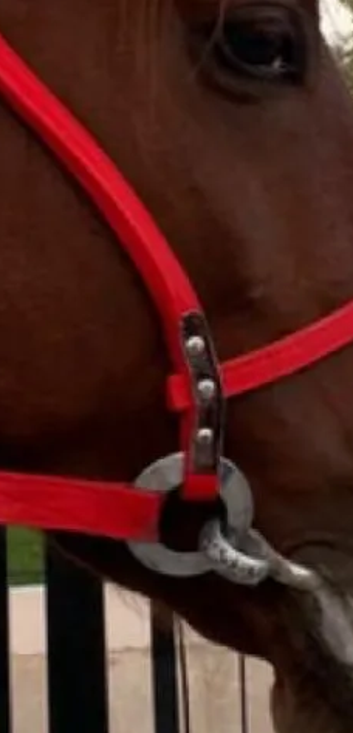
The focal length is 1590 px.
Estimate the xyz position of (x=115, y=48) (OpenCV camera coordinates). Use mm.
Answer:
(-61, -318, 1590)

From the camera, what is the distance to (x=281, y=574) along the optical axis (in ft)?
5.25

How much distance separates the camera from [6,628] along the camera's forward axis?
9.33 ft

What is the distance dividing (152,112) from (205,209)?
4.3 inches

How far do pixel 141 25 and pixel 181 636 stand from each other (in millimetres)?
1449

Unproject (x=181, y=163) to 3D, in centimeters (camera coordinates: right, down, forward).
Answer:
(1, -20, 158)

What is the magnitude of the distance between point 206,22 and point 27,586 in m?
3.24

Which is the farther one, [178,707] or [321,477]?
[178,707]

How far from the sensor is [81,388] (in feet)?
5.18

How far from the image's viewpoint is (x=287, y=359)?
160 centimetres

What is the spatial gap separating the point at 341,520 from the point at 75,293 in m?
0.36

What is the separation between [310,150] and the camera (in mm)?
1638

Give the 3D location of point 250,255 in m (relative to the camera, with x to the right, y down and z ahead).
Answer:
(0.07, -0.11, 1.60)

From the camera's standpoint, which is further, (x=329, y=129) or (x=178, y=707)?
(x=178, y=707)

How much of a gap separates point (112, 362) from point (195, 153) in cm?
22

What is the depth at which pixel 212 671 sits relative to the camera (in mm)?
5029

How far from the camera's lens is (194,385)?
1574mm

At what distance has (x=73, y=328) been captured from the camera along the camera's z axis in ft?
5.15

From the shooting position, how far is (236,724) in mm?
5395

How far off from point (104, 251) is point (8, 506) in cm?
28

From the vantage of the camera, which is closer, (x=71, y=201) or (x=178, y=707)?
(x=71, y=201)
